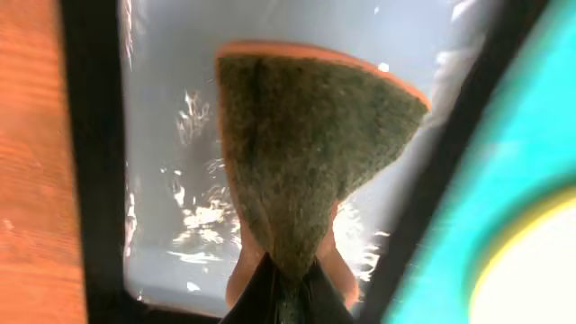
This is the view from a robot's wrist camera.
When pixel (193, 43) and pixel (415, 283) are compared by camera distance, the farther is pixel (415, 283).
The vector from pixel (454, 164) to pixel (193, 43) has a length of 167 mm.
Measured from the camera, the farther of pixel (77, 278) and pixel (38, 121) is pixel (77, 278).
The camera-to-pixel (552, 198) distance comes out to 190 mm.
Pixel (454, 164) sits 180 mm from the camera.
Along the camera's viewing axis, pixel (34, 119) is 176 mm out.
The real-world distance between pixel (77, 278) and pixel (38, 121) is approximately 130 mm.
